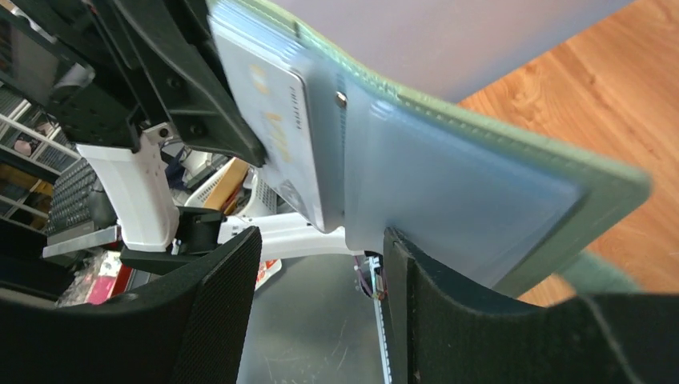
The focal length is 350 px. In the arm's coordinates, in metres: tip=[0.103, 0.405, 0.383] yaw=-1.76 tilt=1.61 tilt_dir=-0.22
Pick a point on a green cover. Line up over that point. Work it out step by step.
Green cover: pixel (595, 218)
Spot straight below the gripper: below the image
Error right in the image ≈ 0.091 m
Error up in the image ≈ -0.030 m (as if seen from straight overhead; perspective puts the point's pixel above the landing spot)
Image right, in the arm's axes = (cos(yaw), sin(yaw)) = (cos(-1.76), sin(-1.76)) = (-0.188, -0.982)
Image up, in the arm's axes = (-sin(yaw), cos(yaw)) = (0.982, -0.188)
Move = error right · image right + error up · image up = 0.091 · (-0.188, -0.982) + (-0.030) · (0.982, -0.188) = (-0.047, -0.084) m
Goal = tip + move = (0.103, 0.405) + (-0.047, -0.084) = (0.056, 0.321) m
Distance to move = √((-0.047)² + (-0.084)²) = 0.096 m
Lined up before the move (within 0.02 m)? 0.096 ≥ 0.02, so no
